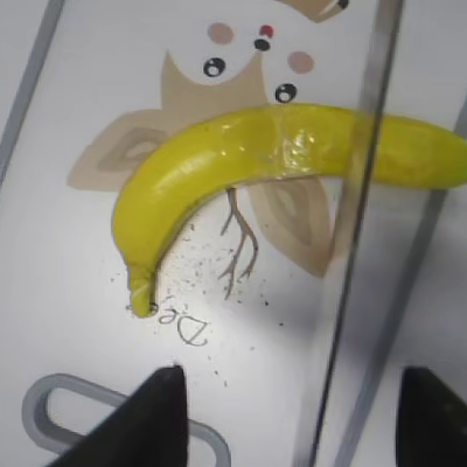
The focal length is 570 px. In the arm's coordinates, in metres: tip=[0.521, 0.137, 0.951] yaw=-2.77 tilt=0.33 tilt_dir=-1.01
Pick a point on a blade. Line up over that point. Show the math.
Blade: at (361, 161)
Spot straight below the gripper: (309, 309)
Offset right in the image ≈ 0.024 m
Offset up in the image ≈ 0.072 m
Image right, in the arm's axes = (cos(yaw), sin(yaw)) = (cos(-2.77), sin(-2.77)) = (-0.932, -0.363)
Image up, in the arm's axes = (-sin(yaw), cos(yaw)) = (0.363, -0.932)
Move = offset right × image right + offset up × image up = 0.024 × (-0.932, -0.363) + 0.072 × (0.363, -0.932) = (0.004, -0.076) m
Target = tip + move = (0.521, 0.137) + (0.004, -0.076) = (0.525, 0.061) m
Distance to move = √(0.004² + (-0.076)²) = 0.076 m
Lined up before the move (within 0.02 m)? 0.076 ≥ 0.02, so no
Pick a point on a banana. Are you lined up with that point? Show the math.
Banana: at (280, 141)
Spot straight below the gripper: (309, 309)
Offset right in the image ≈ -0.013 m
Offset up in the image ≈ 0.081 m
Image right, in the arm's axes = (cos(yaw), sin(yaw)) = (cos(-2.77), sin(-2.77)) = (-0.932, -0.363)
Image up, in the arm's axes = (-sin(yaw), cos(yaw)) = (0.363, -0.932)
Move = offset right × image right + offset up × image up = -0.013 × (-0.932, -0.363) + 0.081 × (0.363, -0.932) = (0.042, -0.071) m
Target = tip + move = (0.521, 0.137) + (0.042, -0.071) = (0.563, 0.066) m
Distance to move = √(0.042² + (-0.071)²) = 0.082 m
Lined up (within 0.02 m)? 0.082 ≥ 0.02, so no
